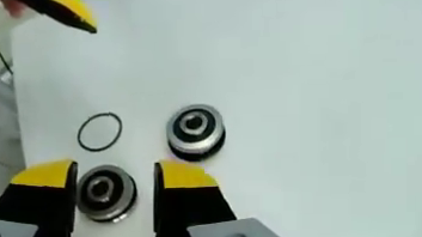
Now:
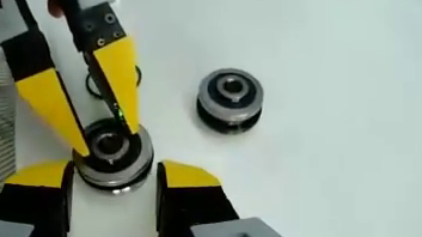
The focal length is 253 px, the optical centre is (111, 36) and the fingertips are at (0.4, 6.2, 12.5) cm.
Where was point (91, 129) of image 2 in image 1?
[84, 178]
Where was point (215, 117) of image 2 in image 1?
[185, 152]
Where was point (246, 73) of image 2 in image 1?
[206, 105]
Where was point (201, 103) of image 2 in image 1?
[171, 143]
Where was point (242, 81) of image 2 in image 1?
[201, 116]
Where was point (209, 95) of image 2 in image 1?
[176, 135]
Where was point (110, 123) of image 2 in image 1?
[99, 171]
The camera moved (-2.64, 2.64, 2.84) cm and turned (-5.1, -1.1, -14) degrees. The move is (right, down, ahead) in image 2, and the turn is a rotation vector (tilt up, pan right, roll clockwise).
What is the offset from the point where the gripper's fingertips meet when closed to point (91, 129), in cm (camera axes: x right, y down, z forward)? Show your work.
Match in image 1: (84, 178)
Lens distortion: too large to triangulate
Depth ≈ 13.2 cm
Right of the camera ≈ -1.1 cm
Down from the camera ≈ 5.1 cm
Offset = (right, down, depth) − fingertips = (-1.1, 5.1, 13.2) − (0.4, 6.2, 12.5) = (-1.5, -1.1, 0.7) cm
Between the fingers? maybe
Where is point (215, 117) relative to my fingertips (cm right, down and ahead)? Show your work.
Match in image 1: (185, 152)
Lens distortion: too large to triangulate
Depth ≈ 13.1 cm
Right of the camera ≈ 5.9 cm
Down from the camera ≈ 4.6 cm
Offset = (right, down, depth) − fingertips = (5.9, 4.6, 13.1) − (0.4, 6.2, 12.5) = (5.5, -1.6, 0.6) cm
Between the fingers? no
